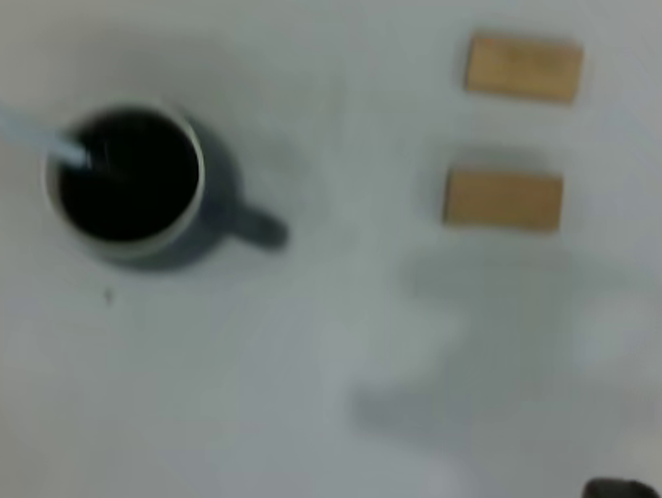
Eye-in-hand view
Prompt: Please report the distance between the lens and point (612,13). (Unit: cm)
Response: 55.8 cm, roughly.

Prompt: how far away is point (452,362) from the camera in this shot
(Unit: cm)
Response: It's 54.3 cm away.

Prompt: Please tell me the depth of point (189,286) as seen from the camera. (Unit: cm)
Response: 55.3 cm, roughly.

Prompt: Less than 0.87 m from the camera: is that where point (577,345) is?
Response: Yes

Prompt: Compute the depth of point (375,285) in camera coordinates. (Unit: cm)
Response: It's roughly 54.9 cm from the lens.

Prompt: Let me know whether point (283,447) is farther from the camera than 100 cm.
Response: No

